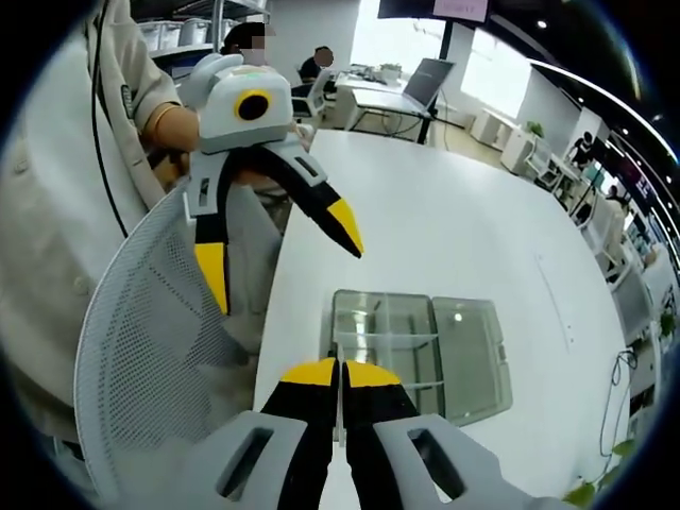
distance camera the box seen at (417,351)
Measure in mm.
250 mm
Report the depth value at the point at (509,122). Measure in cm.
278.5 cm
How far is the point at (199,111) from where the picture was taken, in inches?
4.7 in
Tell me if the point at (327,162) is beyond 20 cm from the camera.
Yep
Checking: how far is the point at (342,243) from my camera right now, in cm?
18.3 cm
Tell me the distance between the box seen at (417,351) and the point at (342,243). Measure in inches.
6.7 in
